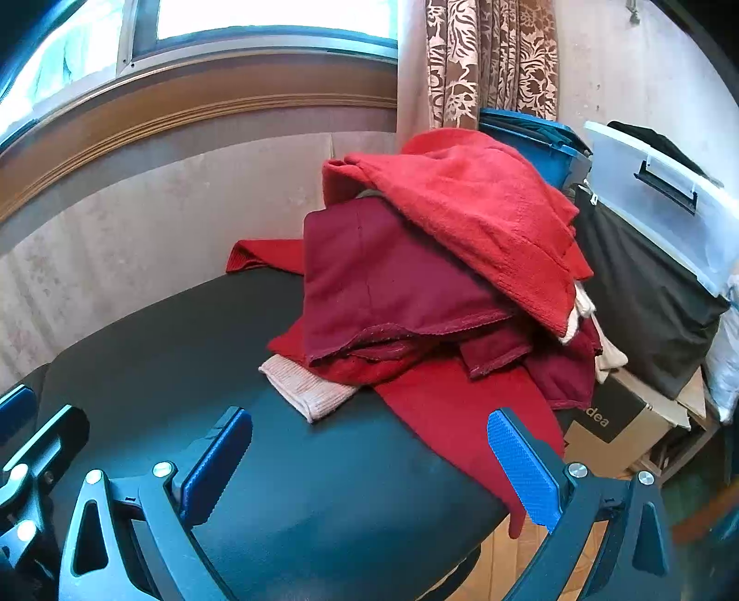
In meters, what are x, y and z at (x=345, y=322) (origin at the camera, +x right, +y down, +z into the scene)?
(-0.021, 0.003, 0.268)

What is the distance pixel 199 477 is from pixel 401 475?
19.1 centimetres

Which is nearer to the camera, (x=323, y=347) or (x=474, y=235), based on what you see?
(x=474, y=235)

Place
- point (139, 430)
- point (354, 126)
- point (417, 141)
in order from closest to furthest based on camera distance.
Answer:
1. point (139, 430)
2. point (417, 141)
3. point (354, 126)

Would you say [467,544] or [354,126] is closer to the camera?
[467,544]

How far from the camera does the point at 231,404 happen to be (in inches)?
10.48

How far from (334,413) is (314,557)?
0.141 meters

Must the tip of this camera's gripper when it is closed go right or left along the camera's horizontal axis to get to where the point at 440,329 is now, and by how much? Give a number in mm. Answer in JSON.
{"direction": "right", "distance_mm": 64}

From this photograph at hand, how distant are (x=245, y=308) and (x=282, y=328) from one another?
0.277ft

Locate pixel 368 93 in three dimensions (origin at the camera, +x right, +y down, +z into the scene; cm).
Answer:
(0.2, -46.0, 44.1)

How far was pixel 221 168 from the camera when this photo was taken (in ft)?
1.277

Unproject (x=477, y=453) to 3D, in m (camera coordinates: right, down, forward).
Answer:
(0.099, 0.120, 0.221)

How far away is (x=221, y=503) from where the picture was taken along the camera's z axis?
182 millimetres

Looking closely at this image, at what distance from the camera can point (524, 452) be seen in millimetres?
78

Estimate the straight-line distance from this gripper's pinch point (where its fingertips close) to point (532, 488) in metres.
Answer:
0.082

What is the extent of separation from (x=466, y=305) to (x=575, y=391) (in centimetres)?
15.8

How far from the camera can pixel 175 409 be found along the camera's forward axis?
0.830ft

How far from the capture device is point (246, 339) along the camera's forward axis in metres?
0.346

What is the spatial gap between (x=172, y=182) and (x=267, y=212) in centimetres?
19.4

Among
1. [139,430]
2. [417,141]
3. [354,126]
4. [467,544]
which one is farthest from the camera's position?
[354,126]

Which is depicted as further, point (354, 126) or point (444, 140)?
point (354, 126)

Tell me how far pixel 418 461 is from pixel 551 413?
146mm

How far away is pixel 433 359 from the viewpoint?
30.0 cm

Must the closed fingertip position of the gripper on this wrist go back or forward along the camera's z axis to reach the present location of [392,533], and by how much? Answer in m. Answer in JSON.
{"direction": "forward", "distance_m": 0.044}

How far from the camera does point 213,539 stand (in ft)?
0.504

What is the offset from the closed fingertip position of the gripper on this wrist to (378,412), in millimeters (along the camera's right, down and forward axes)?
(9, 54, 137)

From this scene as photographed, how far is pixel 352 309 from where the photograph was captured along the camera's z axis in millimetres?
268
